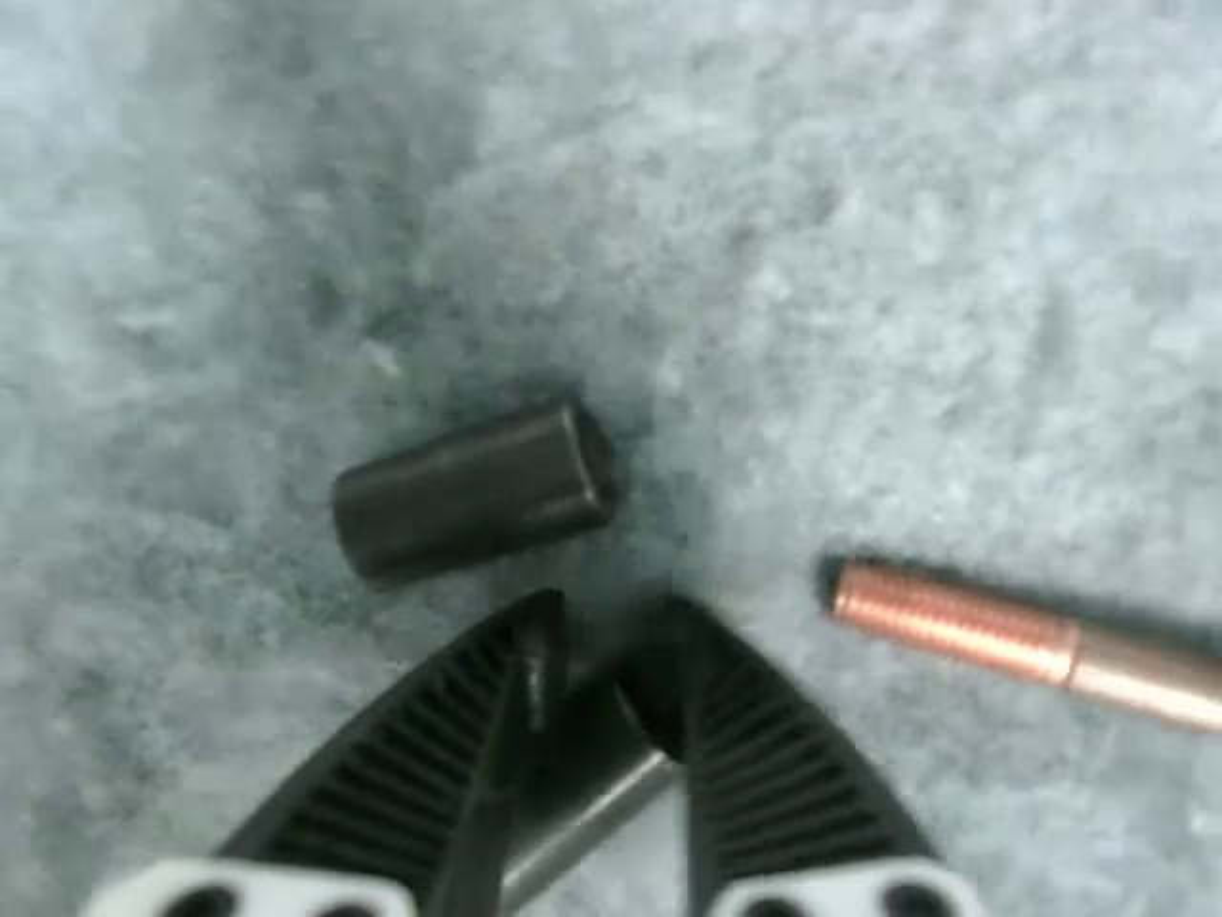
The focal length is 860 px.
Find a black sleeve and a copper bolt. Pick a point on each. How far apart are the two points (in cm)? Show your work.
Black sleeve: pixel (474, 490), depth ≈ 12.7 cm
Copper bolt: pixel (1014, 631), depth ≈ 12.4 cm
Offset across the image ≈ 8.1 cm
Depth offset = 12.7 - 12.4 = 0.3 cm
Distance = sqrt(offset across the image^2 + depth offset^2) = sqrt(8.1^2 + 0.3^2) = 8.1 cm
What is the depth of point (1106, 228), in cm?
12.4
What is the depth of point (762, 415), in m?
0.133
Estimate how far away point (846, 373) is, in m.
0.131
